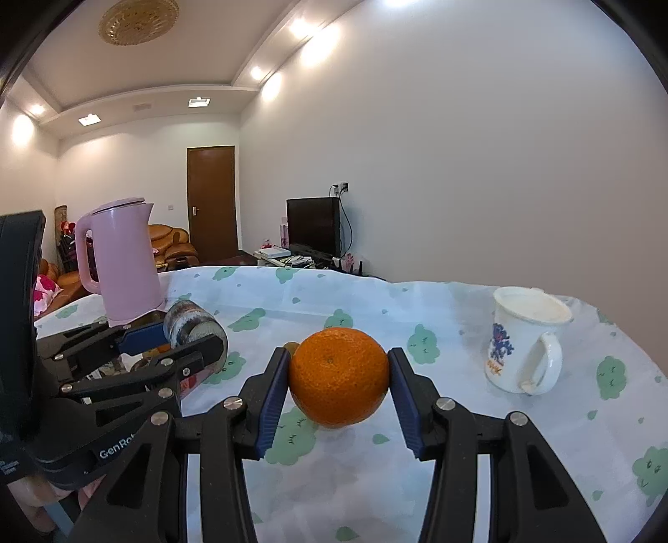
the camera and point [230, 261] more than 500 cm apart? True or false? false
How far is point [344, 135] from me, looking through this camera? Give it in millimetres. approx. 1696 mm
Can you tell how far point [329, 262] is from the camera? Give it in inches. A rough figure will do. approx. 73 in
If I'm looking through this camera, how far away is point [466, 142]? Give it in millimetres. approx. 1002 mm
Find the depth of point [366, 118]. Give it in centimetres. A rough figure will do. approx. 148 cm
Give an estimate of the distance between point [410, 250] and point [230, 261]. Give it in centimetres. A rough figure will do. approx. 324 cm
